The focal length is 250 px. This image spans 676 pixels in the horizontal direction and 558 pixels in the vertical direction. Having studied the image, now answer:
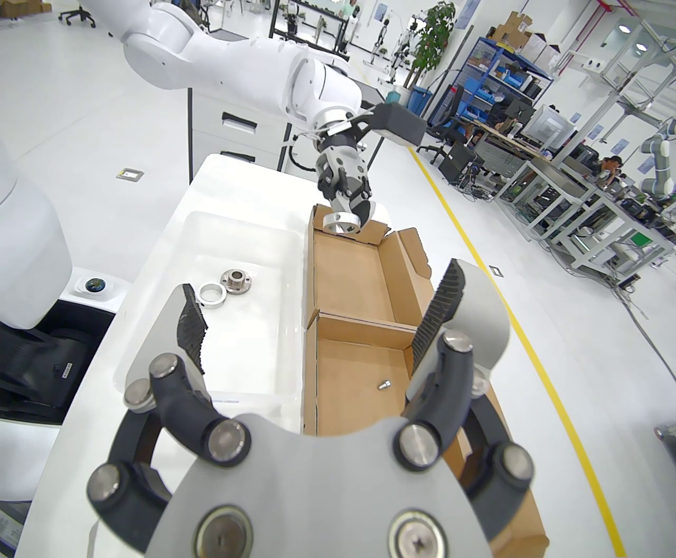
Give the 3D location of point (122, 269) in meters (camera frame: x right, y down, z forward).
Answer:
(-0.987, 0.003, 1.219)

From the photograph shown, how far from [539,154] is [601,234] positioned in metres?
1.39

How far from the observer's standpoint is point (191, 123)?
95.5cm

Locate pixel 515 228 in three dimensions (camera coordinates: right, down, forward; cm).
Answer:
(256.6, -55.5, 330.6)

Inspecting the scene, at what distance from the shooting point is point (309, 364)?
38.3 centimetres

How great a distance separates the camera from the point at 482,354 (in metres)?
0.08

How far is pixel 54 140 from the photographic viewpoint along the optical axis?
1668 millimetres

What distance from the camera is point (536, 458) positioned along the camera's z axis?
4.014 feet

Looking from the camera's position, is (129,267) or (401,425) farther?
(129,267)

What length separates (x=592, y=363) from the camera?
191.1 centimetres

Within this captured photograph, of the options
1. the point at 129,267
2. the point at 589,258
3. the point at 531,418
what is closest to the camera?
the point at 129,267

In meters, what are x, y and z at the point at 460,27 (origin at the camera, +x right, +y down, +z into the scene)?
(2.347, -4.183, 4.070)

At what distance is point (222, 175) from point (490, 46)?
5.58m

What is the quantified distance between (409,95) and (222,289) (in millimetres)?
5960

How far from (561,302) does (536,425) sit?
1646 millimetres

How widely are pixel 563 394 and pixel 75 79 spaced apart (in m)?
4.95

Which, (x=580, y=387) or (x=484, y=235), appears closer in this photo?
(x=580, y=387)

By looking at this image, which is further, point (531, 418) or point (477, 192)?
point (477, 192)

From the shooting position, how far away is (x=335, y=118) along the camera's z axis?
0.37 m

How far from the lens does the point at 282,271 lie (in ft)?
1.77

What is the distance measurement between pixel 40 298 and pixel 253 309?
0.31m

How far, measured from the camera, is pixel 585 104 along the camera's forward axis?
383.0cm

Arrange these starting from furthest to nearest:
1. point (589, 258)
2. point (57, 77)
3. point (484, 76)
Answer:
1. point (484, 76)
2. point (589, 258)
3. point (57, 77)
